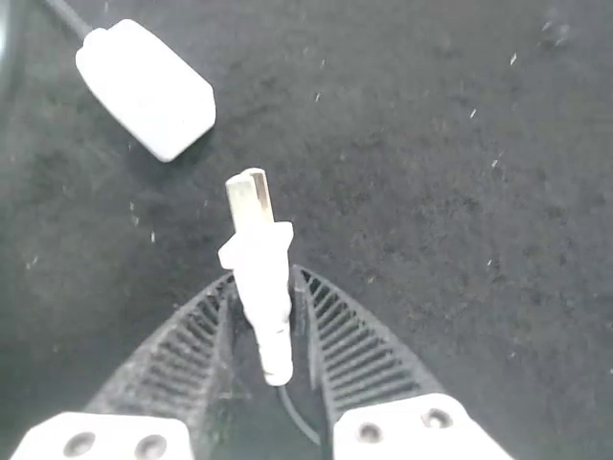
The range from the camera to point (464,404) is 165 millimeters.
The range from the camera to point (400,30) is 214 millimeters.
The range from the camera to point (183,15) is 196 millimeters.
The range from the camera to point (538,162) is 204 millimeters.
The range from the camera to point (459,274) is 181 millimeters.
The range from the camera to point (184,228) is 170 millimeters.
